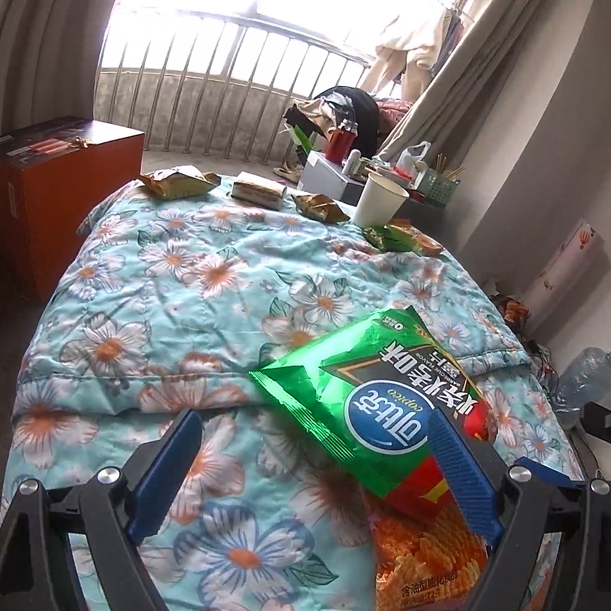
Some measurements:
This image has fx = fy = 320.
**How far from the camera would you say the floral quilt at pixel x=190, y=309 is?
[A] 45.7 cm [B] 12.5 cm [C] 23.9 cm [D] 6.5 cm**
[C]

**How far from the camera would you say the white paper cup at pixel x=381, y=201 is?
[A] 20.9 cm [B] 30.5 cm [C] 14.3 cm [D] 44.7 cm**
[D]

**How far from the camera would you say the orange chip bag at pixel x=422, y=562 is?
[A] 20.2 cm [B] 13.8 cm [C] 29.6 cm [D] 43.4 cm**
[B]

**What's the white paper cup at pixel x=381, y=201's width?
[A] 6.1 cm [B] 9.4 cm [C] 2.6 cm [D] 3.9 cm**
[A]

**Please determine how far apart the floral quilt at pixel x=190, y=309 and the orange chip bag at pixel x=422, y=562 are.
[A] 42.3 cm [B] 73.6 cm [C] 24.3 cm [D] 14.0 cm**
[C]

